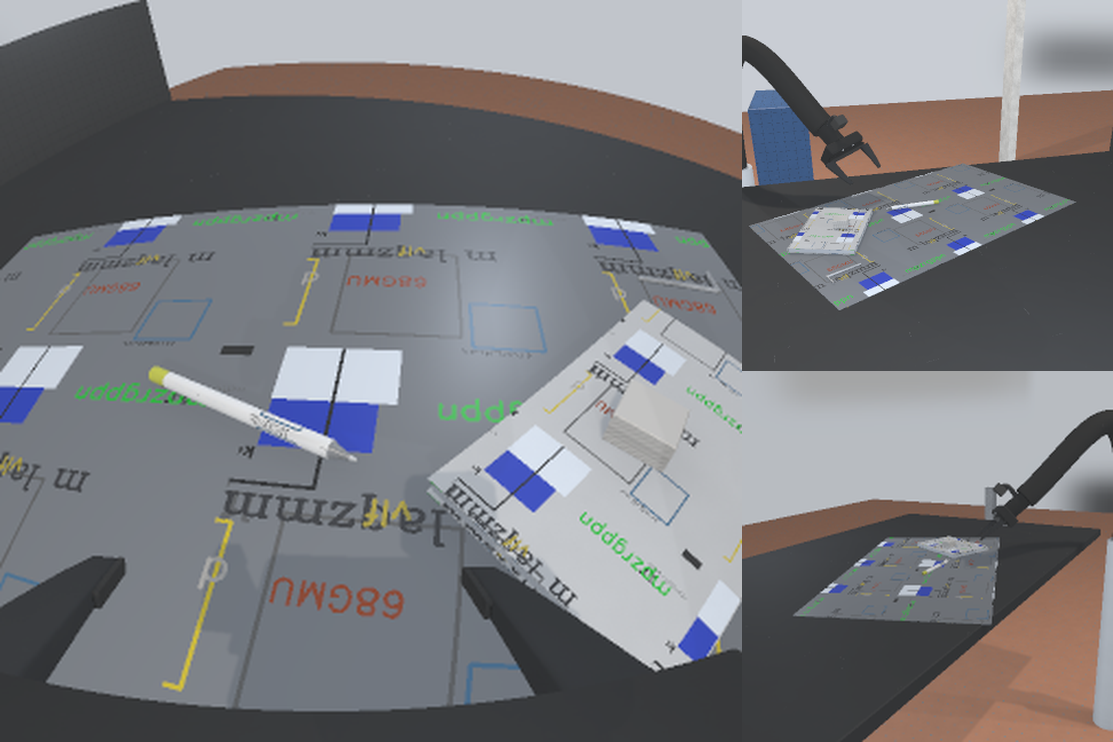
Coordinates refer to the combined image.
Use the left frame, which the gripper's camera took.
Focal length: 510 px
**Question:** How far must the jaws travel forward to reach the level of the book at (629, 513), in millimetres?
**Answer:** 51 millimetres.

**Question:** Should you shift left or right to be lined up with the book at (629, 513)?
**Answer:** Right.

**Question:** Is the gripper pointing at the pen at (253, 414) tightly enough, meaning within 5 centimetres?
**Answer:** Yes.

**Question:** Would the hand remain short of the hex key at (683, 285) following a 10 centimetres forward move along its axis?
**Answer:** Yes.

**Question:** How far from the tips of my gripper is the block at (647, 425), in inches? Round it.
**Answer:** 6 inches.

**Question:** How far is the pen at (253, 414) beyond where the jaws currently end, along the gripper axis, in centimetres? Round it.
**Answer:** 13 centimetres.

